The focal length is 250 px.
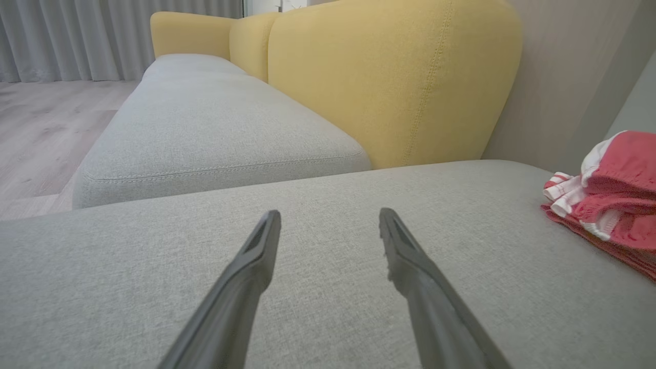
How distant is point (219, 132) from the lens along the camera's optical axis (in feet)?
1.60

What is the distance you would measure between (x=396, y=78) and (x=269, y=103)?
373 mm

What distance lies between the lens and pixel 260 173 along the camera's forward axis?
45.1cm

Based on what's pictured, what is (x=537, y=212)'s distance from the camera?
0.30 m

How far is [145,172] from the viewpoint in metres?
0.38

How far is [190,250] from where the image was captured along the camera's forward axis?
19.4cm

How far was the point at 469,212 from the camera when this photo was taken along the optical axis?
0.28 meters

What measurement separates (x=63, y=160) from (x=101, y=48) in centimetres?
235.2

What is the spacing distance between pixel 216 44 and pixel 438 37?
239.2cm

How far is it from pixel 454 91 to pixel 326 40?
463 millimetres

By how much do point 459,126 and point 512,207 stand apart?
1.036 feet

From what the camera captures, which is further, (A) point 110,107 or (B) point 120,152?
(A) point 110,107

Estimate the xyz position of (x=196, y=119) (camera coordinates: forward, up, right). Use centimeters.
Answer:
(52.5, 16.0, -27.7)

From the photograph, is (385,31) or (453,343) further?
(385,31)

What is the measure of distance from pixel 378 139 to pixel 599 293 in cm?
48.8

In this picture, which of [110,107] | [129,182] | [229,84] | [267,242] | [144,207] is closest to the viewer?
[267,242]

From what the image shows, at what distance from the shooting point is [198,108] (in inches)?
23.22

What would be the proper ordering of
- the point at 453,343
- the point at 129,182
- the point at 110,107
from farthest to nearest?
the point at 110,107, the point at 129,182, the point at 453,343

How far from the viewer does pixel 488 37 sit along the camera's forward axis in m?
0.47

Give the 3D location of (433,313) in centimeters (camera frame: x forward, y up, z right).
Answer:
(6.2, -3.0, 2.6)

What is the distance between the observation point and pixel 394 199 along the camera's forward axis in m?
0.29

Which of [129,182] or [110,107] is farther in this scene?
[110,107]

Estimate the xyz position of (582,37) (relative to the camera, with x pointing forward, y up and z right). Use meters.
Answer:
(0.476, 0.321, 0.521)
